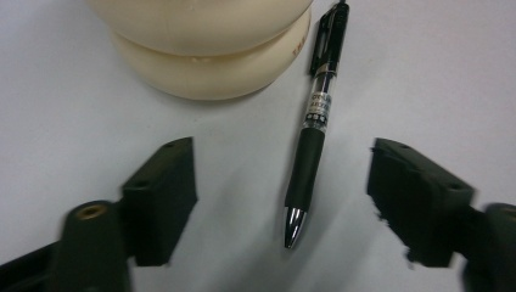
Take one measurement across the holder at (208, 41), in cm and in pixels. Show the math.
Real size ~ 8.4 cm
Opposite edges: (118, 50), (299, 50)
Apparent size = 299 - 118 = 181 px
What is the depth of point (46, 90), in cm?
13.7
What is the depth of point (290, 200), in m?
0.114
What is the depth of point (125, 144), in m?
0.129
